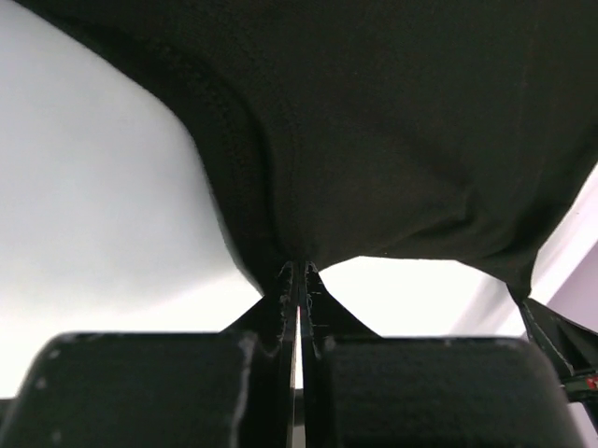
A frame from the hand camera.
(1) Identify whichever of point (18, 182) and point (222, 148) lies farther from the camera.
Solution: point (222, 148)
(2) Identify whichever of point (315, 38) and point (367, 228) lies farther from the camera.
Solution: point (367, 228)
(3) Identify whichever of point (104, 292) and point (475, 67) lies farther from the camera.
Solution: point (475, 67)
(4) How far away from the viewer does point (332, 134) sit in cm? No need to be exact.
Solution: 14
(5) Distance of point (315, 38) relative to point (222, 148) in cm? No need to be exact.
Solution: 5
